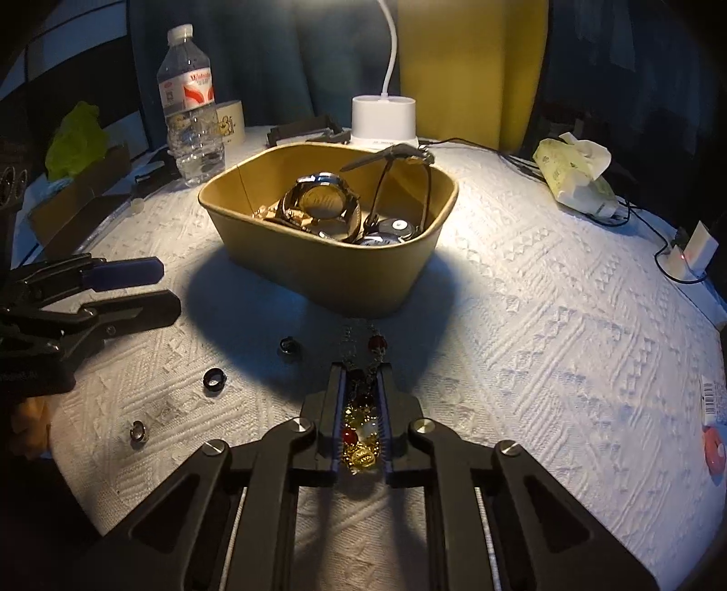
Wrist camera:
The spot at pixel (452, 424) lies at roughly twelve centimetres from the camera.
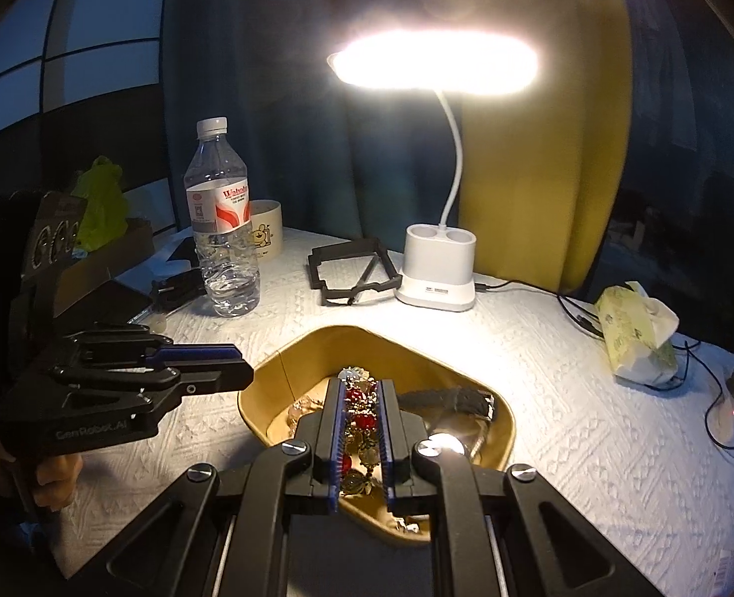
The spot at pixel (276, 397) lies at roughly twenty-one centimetres from the camera.
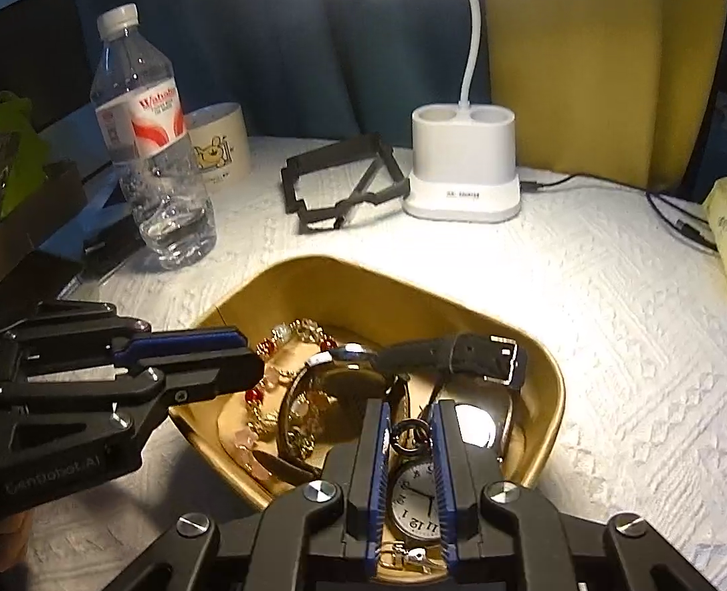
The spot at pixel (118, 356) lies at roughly fifteen centimetres from the camera.
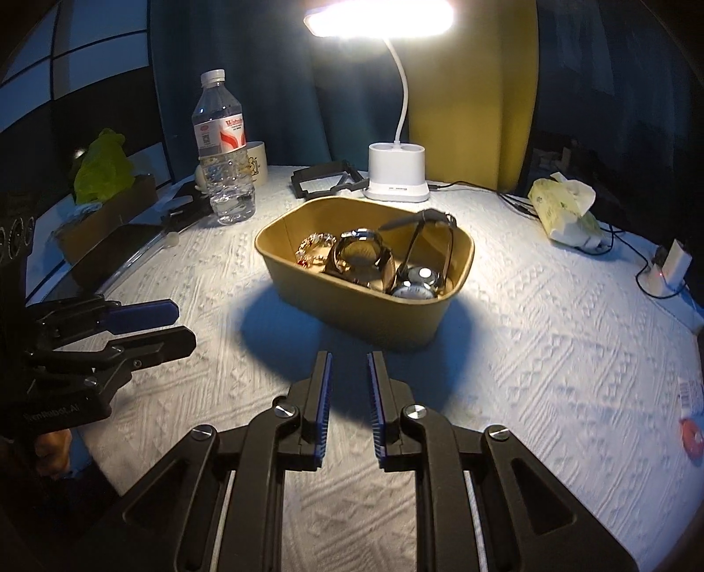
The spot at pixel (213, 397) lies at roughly sixteen centimetres from the camera.
